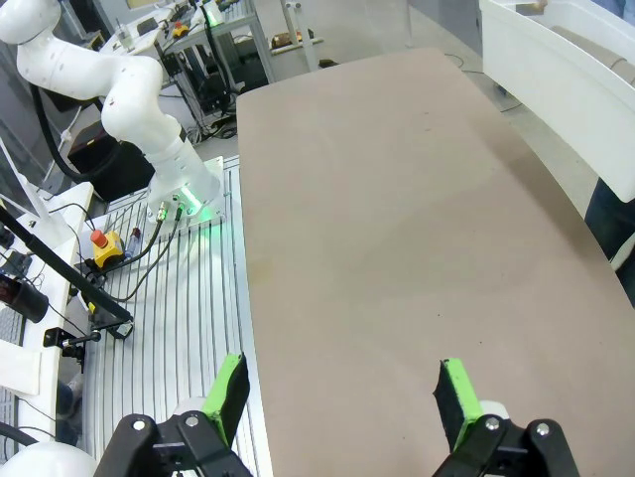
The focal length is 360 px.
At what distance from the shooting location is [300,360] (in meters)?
0.494

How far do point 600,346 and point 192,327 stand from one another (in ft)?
2.505

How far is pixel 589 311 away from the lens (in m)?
0.424

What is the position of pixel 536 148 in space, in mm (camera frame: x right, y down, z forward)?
(1287, -601, 1757)

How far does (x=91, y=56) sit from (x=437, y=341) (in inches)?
31.56

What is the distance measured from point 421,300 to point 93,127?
2411 mm

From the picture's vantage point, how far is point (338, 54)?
273.1 centimetres

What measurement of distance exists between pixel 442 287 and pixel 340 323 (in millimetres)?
160

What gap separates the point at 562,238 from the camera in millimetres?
499

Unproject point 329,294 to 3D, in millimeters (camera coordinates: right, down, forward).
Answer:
(19, 67, 541)

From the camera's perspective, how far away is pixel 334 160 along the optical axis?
701 millimetres

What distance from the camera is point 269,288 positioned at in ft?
1.870

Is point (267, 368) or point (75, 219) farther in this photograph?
point (75, 219)

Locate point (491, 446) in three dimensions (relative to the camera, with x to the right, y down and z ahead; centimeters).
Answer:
(4.7, 5.3, 7.8)

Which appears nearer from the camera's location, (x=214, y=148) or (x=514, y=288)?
(x=514, y=288)

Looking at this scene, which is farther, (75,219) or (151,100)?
(75,219)

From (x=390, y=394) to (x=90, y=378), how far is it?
702mm

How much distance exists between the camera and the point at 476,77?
2.238 meters

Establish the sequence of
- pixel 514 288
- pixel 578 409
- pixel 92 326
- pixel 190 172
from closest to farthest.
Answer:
pixel 578 409 < pixel 514 288 < pixel 92 326 < pixel 190 172

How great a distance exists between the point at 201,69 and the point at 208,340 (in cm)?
227.6

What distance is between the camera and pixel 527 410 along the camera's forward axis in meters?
0.381

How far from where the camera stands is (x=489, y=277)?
49.7 cm

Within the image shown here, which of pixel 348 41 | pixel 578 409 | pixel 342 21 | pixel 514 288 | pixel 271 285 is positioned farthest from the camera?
pixel 342 21
